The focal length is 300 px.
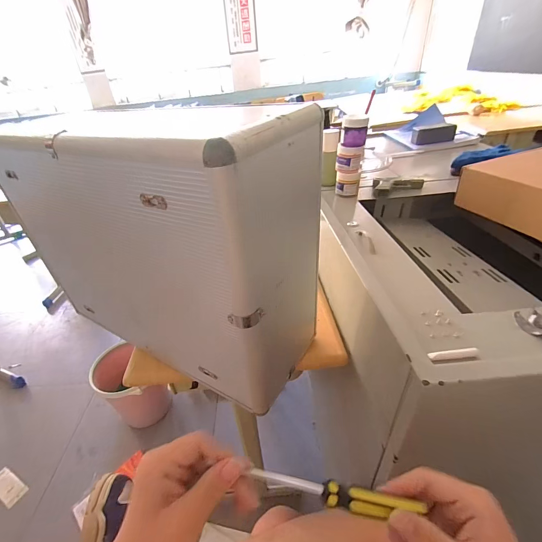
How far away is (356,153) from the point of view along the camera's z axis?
26.68 inches

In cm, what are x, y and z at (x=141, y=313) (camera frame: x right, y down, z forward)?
(-29.6, 9.8, 66.0)

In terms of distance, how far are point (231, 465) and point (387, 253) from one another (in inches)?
16.64

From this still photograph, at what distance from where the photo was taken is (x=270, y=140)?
270 millimetres

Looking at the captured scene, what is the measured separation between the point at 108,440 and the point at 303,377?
2.649 ft

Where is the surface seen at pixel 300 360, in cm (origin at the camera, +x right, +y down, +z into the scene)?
(4.9, 15.2, 50.3)

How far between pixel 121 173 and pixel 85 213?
0.104 metres

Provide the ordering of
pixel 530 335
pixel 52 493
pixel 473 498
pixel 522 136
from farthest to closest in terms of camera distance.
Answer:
1. pixel 522 136
2. pixel 52 493
3. pixel 530 335
4. pixel 473 498

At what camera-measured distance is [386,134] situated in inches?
45.47

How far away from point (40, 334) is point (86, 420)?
68.8 centimetres

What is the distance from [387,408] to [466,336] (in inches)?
5.25

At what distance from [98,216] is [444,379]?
0.611 meters

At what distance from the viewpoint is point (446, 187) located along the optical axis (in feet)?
2.501

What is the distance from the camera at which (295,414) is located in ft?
3.651

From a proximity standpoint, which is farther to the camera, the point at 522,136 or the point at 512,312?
the point at 522,136

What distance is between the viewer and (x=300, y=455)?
107.0 centimetres

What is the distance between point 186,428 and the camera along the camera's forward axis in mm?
1147

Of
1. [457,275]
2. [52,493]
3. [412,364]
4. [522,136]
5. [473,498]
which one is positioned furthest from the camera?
[522,136]

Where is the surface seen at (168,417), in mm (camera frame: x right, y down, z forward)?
(-421, 601, 1173)

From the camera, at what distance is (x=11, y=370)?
131.5 centimetres

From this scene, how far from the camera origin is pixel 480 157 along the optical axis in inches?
30.99

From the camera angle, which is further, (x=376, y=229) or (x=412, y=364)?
(x=376, y=229)
